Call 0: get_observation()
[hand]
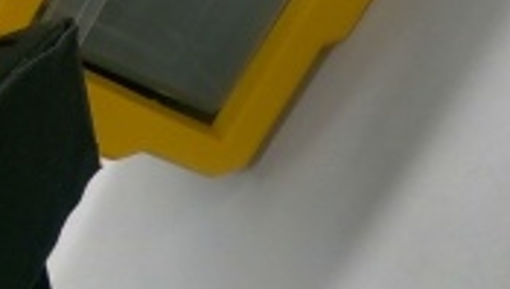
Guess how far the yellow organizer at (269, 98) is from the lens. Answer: 252 mm.
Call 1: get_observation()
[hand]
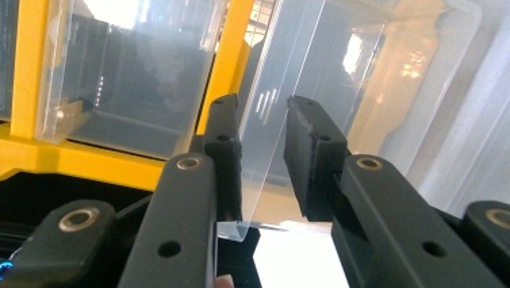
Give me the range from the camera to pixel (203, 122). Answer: 164 mm.
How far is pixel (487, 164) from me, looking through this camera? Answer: 130 mm.
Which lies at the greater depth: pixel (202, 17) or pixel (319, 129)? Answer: Pixel (202, 17).
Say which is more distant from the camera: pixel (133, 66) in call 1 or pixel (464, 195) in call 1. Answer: Pixel (133, 66) in call 1.
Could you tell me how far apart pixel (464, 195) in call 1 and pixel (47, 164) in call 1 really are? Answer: 206 mm.
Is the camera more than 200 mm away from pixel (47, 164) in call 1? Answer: No.
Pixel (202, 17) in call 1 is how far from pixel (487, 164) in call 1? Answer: 153 mm.
